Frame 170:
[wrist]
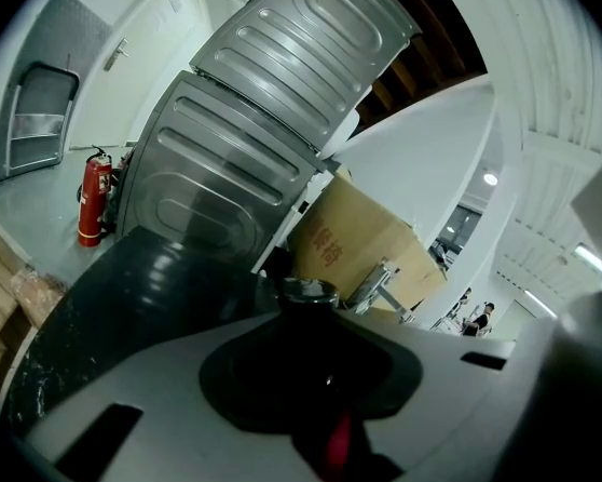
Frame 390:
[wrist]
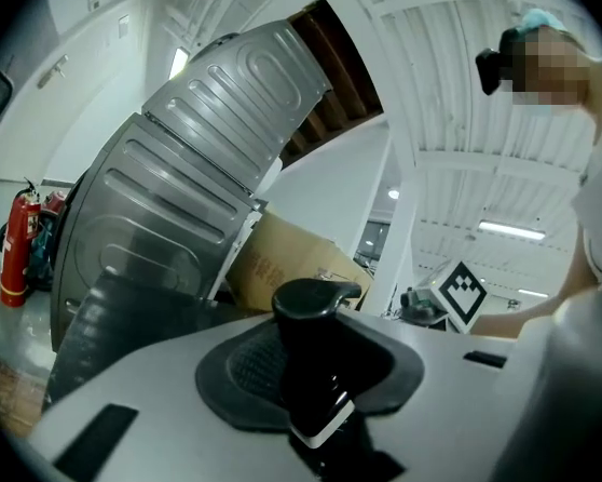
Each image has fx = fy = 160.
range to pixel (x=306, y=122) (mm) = 1509
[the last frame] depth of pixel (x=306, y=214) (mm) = 1547
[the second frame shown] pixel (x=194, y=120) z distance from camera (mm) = 370
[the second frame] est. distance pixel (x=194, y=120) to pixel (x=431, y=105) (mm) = 2058
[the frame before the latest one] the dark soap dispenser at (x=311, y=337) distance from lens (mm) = 90
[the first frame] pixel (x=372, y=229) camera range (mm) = 467
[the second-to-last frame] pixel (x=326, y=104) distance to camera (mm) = 393
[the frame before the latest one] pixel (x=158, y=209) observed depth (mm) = 394
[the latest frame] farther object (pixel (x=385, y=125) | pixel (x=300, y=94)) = pixel (x=385, y=125)
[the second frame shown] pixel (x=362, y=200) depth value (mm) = 1259
